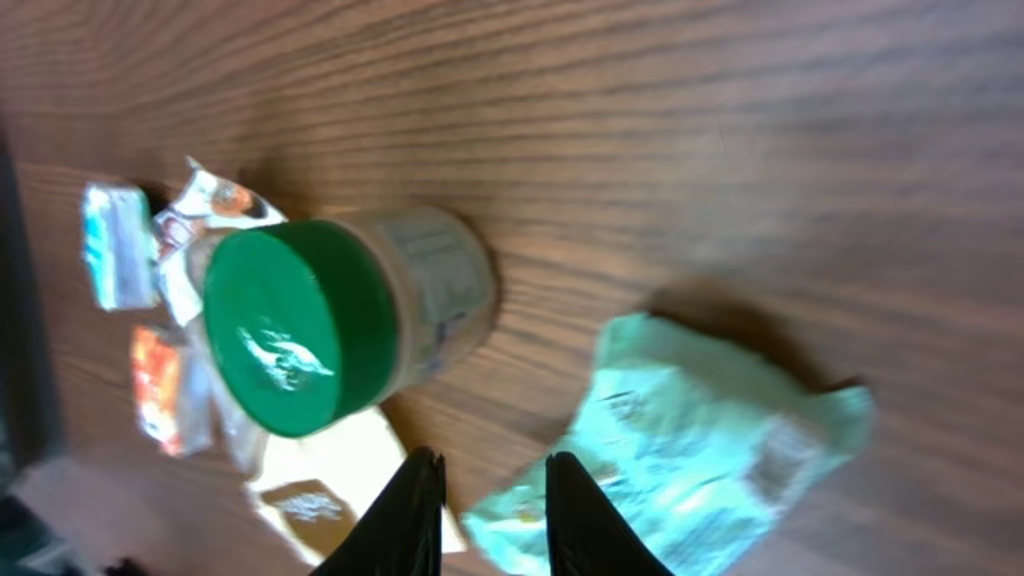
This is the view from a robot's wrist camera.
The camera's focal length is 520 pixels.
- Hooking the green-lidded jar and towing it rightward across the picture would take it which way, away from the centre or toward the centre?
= toward the centre
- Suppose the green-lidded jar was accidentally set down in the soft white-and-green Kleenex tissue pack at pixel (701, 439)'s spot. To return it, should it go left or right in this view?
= left
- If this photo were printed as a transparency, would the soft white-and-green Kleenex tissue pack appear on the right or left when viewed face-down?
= left
